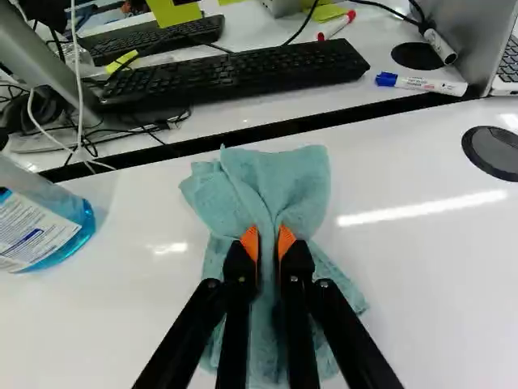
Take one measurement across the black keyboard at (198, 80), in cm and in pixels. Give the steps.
Physical span ≈ 42.7 cm
Endpoints: (102, 94), (361, 57)
Span in the image = √((361 − 102)² + (94 − 57)²) = 262 px
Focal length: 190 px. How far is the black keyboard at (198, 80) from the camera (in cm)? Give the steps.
Depth = focal length × physical span / span in the image = 190 × 42.7 / 262 = 31.0 cm
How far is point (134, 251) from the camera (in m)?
0.225
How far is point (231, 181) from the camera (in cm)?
18.0
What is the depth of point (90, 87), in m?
0.353
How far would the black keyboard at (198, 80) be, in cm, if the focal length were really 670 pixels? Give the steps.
Depth = focal length × physical span / span in the image = 670 × 42.7 / 262 = 109.2 cm
